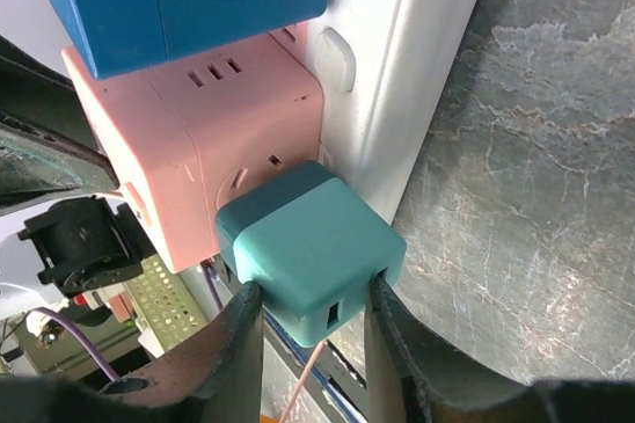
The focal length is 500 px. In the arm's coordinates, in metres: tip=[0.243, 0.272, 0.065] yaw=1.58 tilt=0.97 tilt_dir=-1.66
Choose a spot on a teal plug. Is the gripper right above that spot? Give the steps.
Teal plug: at (306, 241)
Spot straight below the gripper: (454, 210)
Offset right in the image: about -0.004 m
Offset up in the image: about 0.016 m, ignoring height (the point only appears below the landing spot because of the viewpoint)
Image right, in the arm's axes = (cos(yaw), sin(yaw)) = (cos(1.58), sin(1.58)) = (-0.009, 1.000)
Image up, in the arm's axes = (-sin(yaw), cos(yaw)) = (-1.000, -0.009)
Move = offset right * image right + offset up * image up = -0.004 * (-0.009, 1.000) + 0.016 * (-1.000, -0.009) = (-0.016, -0.004) m
Goal = tip + move = (0.243, 0.272) + (-0.016, -0.004) = (0.227, 0.268) m
Distance to move = sqrt((-0.016)^2 + (-0.004)^2) = 0.016 m
Lined up (within 0.02 m)? 0.016 < 0.02, so yes
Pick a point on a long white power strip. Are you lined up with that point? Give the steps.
Long white power strip: at (381, 44)
Spot straight below the gripper: (454, 210)
Offset right in the image: about -0.012 m
Offset up in the image: about 0.062 m
Image right, in the arm's axes = (cos(yaw), sin(yaw)) = (cos(1.58), sin(1.58)) = (-0.009, 1.000)
Image up, in the arm's axes = (-sin(yaw), cos(yaw)) = (-1.000, -0.009)
Move = offset right * image right + offset up * image up = -0.012 * (-0.009, 1.000) + 0.062 * (-1.000, -0.009) = (-0.062, -0.013) m
Goal = tip + move = (0.243, 0.272) + (-0.062, -0.013) = (0.181, 0.259) m
Distance to move = sqrt((-0.062)^2 + (-0.013)^2) = 0.063 m
Lined up (within 0.02 m)? 0.063 >= 0.02, so no
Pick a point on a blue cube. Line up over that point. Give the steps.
Blue cube: at (153, 6)
Spot straight below the gripper: (454, 210)
Offset right in the image: about -0.023 m
Offset up in the image: about 0.079 m
Image right, in the arm's axes = (cos(yaw), sin(yaw)) = (cos(1.58), sin(1.58)) = (-0.009, 1.000)
Image up, in the arm's axes = (-sin(yaw), cos(yaw)) = (-1.000, -0.009)
Move = offset right * image right + offset up * image up = -0.023 * (-0.009, 1.000) + 0.079 * (-1.000, -0.009) = (-0.079, -0.024) m
Goal = tip + move = (0.243, 0.272) + (-0.079, -0.024) = (0.164, 0.248) m
Distance to move = sqrt((-0.079)^2 + (-0.024)^2) = 0.083 m
Lined up before moving (within 0.02 m)? 0.083 >= 0.02, so no
